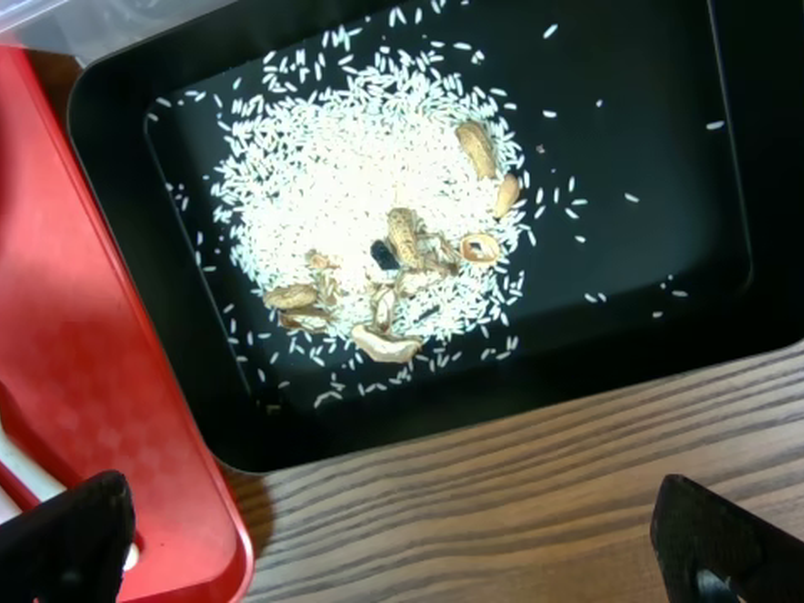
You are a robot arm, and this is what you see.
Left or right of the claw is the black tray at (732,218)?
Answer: Right
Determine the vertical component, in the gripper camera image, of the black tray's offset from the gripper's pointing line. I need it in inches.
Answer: 0.2in up
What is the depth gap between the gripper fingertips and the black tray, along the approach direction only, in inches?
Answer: 6.2in
